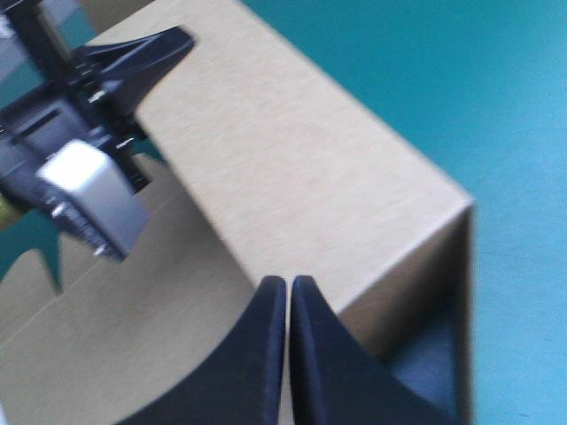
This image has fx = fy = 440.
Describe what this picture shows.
An open cardboard box sits on a teal surface, with a black and grey mechanical device at the left and dark gripper fingers at the bottom.
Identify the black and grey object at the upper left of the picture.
It looks like part of another robot arm or gripper.
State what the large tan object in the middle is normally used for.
Storing or shipping items
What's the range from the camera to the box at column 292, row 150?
24.1 centimetres
